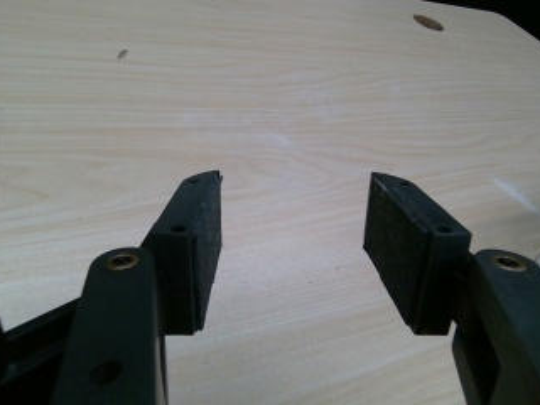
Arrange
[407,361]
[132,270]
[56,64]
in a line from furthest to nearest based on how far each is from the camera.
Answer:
[56,64] → [407,361] → [132,270]

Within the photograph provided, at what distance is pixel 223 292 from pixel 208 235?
0.319 ft

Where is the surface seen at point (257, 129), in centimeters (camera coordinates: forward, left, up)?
(27.4, 0.9, 5.5)

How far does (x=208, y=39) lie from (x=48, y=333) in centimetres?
32.5

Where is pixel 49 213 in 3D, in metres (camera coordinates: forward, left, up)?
(0.188, 0.114, -0.006)

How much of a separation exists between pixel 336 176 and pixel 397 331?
11.3 centimetres

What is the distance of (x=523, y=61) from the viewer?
539mm

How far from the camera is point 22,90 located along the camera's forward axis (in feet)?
0.780

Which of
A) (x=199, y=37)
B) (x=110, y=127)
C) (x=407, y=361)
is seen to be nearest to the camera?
(x=407, y=361)

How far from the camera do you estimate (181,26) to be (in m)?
0.342

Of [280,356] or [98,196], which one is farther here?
[98,196]

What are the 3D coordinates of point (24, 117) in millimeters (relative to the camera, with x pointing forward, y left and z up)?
(224, 152, 53)

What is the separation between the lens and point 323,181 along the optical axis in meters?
0.256

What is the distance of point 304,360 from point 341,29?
39.4cm

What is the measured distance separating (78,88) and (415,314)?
0.259m

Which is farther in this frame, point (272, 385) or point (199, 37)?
point (199, 37)

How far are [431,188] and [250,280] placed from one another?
0.172m

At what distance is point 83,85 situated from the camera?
25.5 centimetres

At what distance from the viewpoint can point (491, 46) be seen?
548 millimetres

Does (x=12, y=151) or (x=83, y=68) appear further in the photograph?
(x=83, y=68)

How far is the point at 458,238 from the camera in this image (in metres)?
0.078

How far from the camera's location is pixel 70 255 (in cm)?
17.6

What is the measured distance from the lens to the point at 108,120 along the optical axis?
9.46 inches
